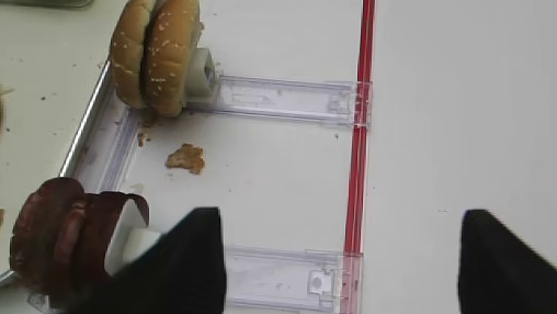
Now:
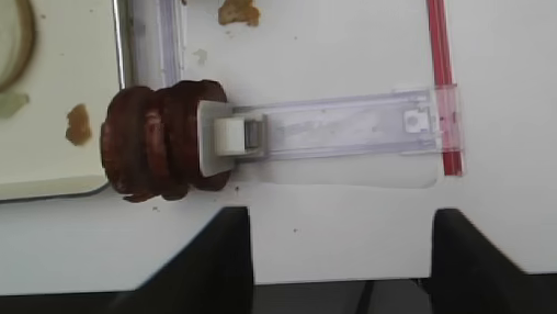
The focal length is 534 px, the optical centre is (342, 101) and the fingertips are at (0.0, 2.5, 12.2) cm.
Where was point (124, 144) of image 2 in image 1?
[43, 218]
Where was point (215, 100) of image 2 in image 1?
[140, 212]
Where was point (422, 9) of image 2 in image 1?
[344, 188]
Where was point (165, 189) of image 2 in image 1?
[56, 288]
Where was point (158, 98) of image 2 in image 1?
[88, 196]
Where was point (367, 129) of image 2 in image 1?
[273, 283]
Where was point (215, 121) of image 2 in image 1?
[133, 229]
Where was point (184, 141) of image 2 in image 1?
[98, 235]
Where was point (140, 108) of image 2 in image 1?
[70, 198]
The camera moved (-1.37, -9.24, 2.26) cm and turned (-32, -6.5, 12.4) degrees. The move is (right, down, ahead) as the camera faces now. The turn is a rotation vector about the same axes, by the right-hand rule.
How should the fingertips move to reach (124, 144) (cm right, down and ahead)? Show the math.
Match in image 1: (43, 218)
Lens distortion: small
Corrected for the turn = (43, 218) rotated by (32, 6.5, -12.4) degrees = (115, -31)
Parallax in y = -31 - 144 = -175 px
Pixels from centre = -31 - 101 = -132 px
Depth = (focal length * move down - pixels from centre * move ahead) / parallax = (534 * (-9.24) - (-132) * 2.26) / (-175) = (-4934.16 - (-298.32)) / (-175) = -4635.84 / (-175) = 26.5 cm
Right of the camera = (x - centre x) * depth / focal length = (124 - 342) * 26.5 / 534 = -10.8 cm
Down from the camera = (y - centre y) * depth / focal length = (144 - 101) * 26.5 / 534 = 2.1 cm
From the fingertips = (right, down, depth) - fingertips = (-10.8, 2.1, 26.5) - (0.0, 2.5, 12.2) = (-10.8, -0.4, 14.3) cm
Would the fingertips close on that exact spot? no
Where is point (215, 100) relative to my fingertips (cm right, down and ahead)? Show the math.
Match in image 1: (140, 212)
Lens distortion: small
Corrected for the turn = (140, 212) rotated by (32, 6.5, -12.4) degrees = (199, -57)
Parallax in y = -57 - 100 = -157 px
Pixels from centre = -57 - 101 = -158 px
Depth = (focal length * move down - pixels from centre * move ahead) / parallax = (534 * (-9.24) - (-158) * 2.26) / (-157) = (-4934.16 - (-357.08)) / (-157) = -4577.08 / (-157) = 29.2 cm
Right of the camera = (x - centre x) * depth / focal length = (215 - 342) * 29.2 / 534 = -6.9 cm
Down from the camera = (y - centre y) * depth / focal length = (100 - 101) * 29.2 / 534 = -0.1 cm
From the fingertips = (right, down, depth) - fingertips = (-6.9, -0.1, 29.2) - (0.0, 2.5, 12.2) = (-6.9, -2.6, 17.0) cm
Would the fingertips close on that exact spot? no
